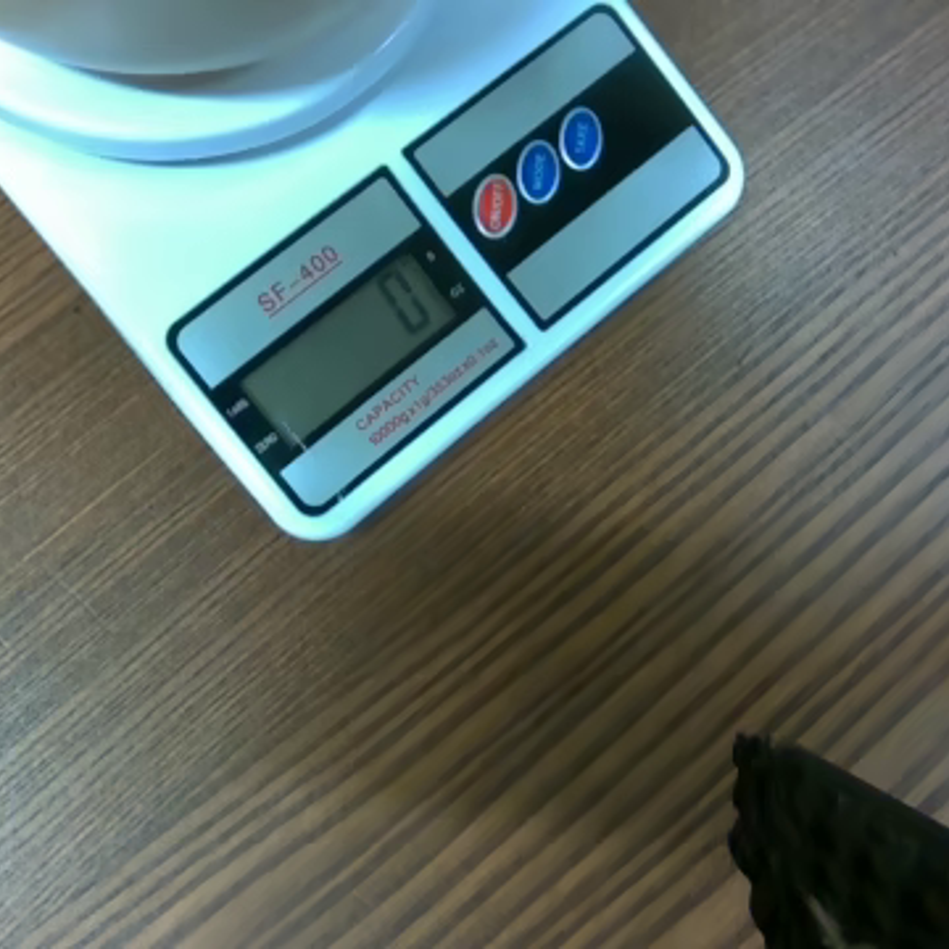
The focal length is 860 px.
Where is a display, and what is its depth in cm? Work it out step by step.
Position in the image: (391, 315)
Edges: (266, 416), (430, 284)
Span in the image = sqrt((430 - 266)**2 + (416 - 284)**2) = 211 px
Real span ~ 5.1 cm
Distance from the camera = focal length * real span / span in the image = 860 * 5.1 / 211 = 20.8 cm
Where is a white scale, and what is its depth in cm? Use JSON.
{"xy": [357, 220], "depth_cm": 20.4}
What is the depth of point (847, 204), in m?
0.238
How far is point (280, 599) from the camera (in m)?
0.214
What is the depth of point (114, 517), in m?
0.214
